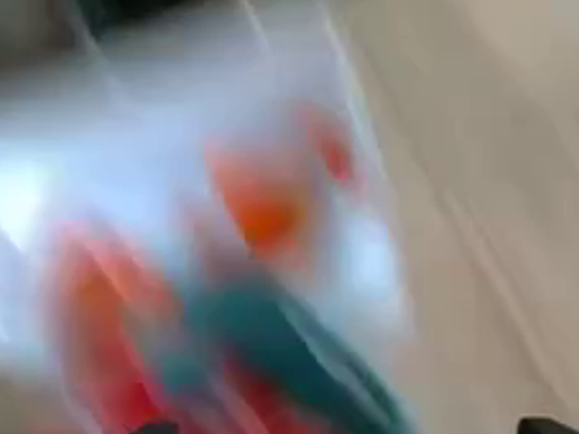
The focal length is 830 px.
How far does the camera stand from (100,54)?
57.8cm

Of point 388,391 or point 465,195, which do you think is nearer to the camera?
point 388,391

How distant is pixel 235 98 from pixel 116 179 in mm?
84

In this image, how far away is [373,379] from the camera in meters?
0.276

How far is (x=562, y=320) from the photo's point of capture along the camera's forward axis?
13.90 inches

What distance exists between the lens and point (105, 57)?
1.889 feet

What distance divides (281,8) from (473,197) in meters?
0.216

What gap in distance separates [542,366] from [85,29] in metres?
0.393

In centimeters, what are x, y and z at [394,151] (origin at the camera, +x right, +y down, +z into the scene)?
(5.5, -3.3, 44.6)

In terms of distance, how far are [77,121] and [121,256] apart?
0.243 feet

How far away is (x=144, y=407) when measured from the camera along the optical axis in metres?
0.324

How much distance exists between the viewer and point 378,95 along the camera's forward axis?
47.7 centimetres

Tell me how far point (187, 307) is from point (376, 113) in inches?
7.09

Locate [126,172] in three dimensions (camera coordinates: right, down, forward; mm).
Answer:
(-91, -24, 462)

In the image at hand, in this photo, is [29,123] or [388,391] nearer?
[388,391]

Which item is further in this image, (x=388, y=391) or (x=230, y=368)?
(x=230, y=368)

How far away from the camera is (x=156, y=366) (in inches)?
13.31

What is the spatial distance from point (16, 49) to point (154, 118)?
0.198 meters

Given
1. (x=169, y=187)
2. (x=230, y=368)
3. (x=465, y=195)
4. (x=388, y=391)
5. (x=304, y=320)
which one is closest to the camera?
(x=388, y=391)

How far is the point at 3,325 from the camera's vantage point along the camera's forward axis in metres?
0.344

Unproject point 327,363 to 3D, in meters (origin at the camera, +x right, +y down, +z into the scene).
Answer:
(0.014, 0.055, 0.305)

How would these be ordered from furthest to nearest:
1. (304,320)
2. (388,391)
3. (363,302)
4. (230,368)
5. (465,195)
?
(465,195) → (363,302) → (230,368) → (304,320) → (388,391)

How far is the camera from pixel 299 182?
1.338 ft
